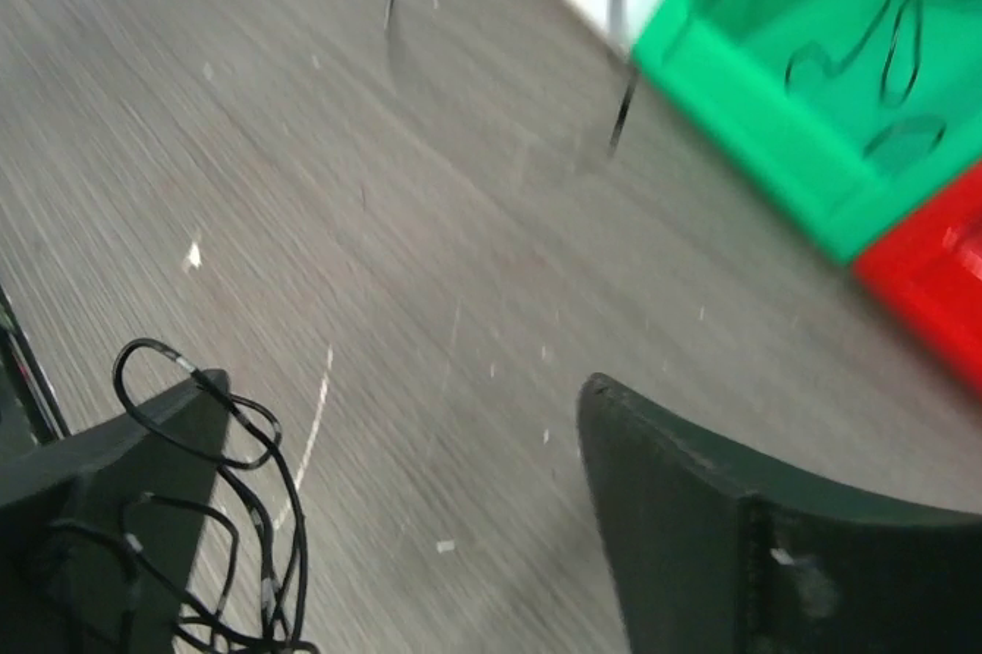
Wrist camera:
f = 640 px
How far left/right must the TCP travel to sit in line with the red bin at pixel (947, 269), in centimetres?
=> Right: 16.9 cm.
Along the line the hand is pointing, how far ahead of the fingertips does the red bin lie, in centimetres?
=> Around 5.2 cm.
